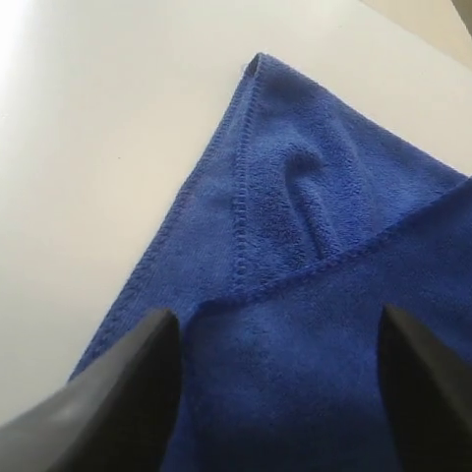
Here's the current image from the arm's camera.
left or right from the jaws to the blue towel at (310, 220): right
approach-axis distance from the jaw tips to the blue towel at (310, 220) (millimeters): 115
